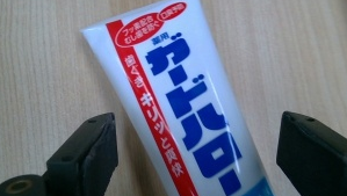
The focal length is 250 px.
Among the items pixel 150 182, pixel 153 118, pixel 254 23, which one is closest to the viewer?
pixel 153 118

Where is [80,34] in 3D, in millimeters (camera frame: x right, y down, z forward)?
(-48, -33, 132)

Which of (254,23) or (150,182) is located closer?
(150,182)

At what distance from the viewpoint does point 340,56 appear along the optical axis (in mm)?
148

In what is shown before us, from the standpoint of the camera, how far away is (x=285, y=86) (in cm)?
14.1

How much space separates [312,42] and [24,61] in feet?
0.516

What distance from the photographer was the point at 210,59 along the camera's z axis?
10.7 cm

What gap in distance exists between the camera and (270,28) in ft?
0.477

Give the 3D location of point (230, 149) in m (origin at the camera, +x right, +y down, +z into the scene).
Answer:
(0.023, 0.021, 0.102)

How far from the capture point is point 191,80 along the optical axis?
0.342 ft

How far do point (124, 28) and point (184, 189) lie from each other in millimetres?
70

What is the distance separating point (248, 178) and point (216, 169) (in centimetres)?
1.4

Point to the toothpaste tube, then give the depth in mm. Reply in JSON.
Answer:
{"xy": [186, 122], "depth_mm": 102}

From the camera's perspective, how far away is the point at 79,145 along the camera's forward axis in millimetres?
69

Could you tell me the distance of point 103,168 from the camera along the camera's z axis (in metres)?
0.077

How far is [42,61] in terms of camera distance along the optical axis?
0.419ft

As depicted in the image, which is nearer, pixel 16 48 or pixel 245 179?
pixel 245 179

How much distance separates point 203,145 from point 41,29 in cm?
10.0
